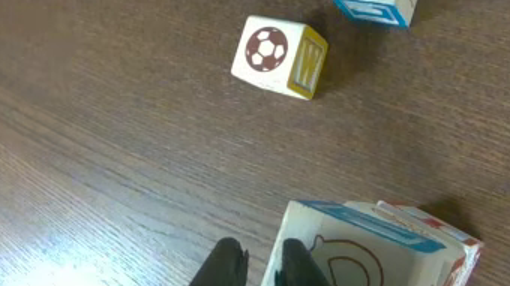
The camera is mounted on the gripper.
Question: Is the yellow-faced cube located at x=282, y=48 small enough across to fit a 0.09 metres opening? Yes or no?
Answer: yes

